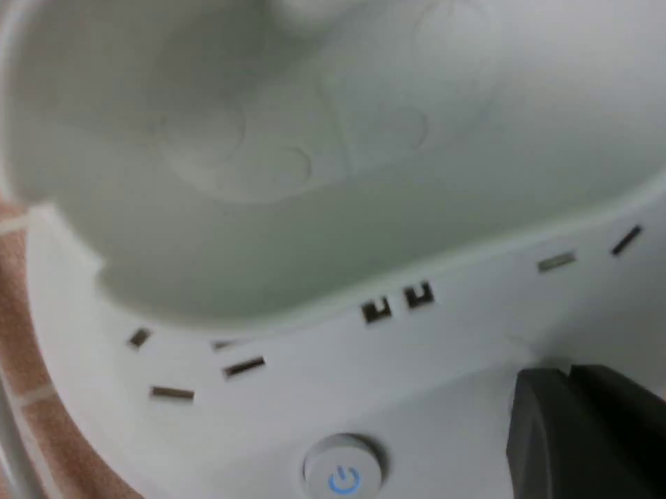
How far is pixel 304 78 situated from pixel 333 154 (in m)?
0.014

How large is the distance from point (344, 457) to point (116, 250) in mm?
74

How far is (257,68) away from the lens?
110 mm

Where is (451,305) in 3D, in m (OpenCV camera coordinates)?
(0.023, 0.011, 0.120)

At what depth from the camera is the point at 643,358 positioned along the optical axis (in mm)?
129

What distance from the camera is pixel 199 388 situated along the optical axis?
0.117 meters

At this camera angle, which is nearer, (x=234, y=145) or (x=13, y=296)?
(x=234, y=145)

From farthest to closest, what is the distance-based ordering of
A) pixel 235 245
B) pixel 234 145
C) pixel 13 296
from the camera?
pixel 13 296
pixel 234 145
pixel 235 245

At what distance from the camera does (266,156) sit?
0.112 metres

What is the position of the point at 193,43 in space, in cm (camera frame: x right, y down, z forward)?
(-2.4, -3.5, 10.7)

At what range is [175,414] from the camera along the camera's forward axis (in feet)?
0.387

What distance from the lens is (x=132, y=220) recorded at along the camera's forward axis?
73mm

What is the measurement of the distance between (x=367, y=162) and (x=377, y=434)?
53 mm

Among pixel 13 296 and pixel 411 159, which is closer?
pixel 411 159

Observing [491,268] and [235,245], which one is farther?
[491,268]

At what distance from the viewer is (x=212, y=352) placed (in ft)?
0.380

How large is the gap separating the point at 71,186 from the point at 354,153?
60 millimetres

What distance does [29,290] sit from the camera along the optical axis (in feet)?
0.375

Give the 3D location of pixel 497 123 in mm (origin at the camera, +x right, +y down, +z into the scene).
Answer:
(28, -21, 107)

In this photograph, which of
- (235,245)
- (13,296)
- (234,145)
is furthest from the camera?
(13,296)

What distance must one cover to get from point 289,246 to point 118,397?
5.0 cm

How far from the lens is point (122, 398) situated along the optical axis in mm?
117
